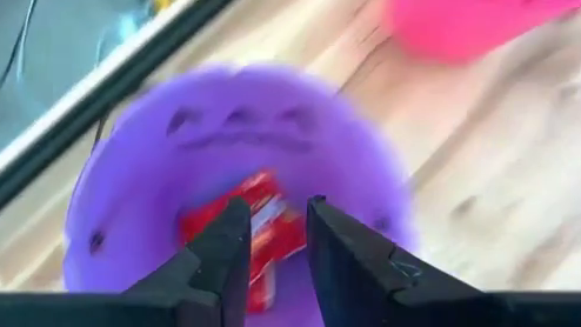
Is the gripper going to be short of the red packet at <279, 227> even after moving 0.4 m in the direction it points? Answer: no
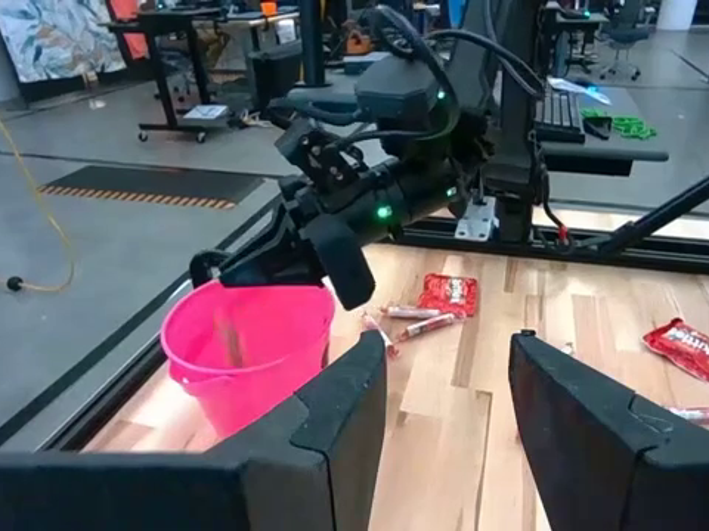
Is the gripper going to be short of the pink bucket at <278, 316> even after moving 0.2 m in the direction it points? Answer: yes
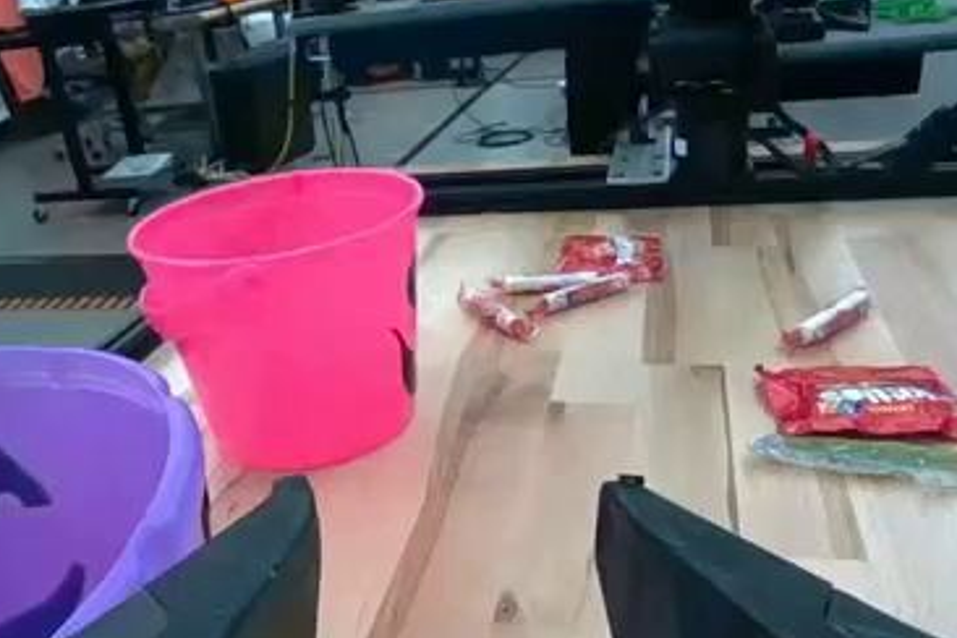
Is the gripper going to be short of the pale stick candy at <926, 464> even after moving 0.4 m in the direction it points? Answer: no
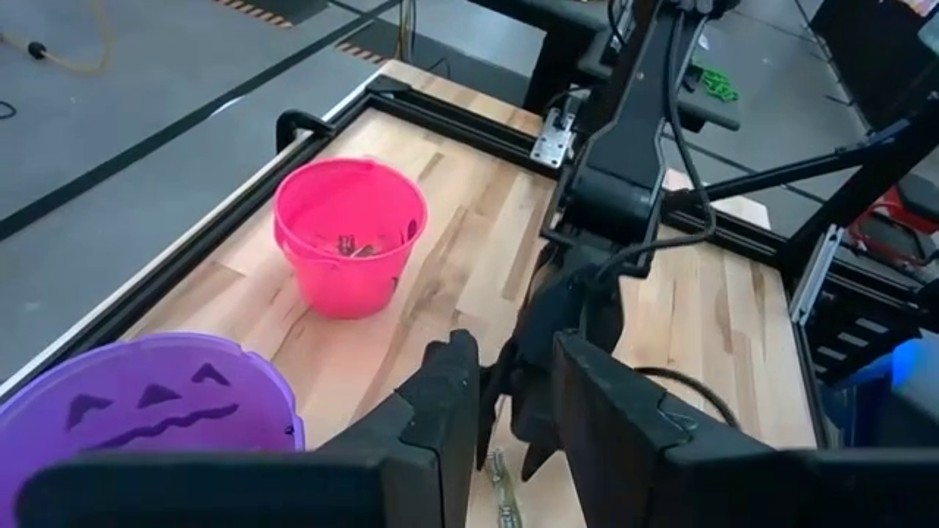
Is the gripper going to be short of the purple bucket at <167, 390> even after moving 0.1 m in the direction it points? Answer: yes
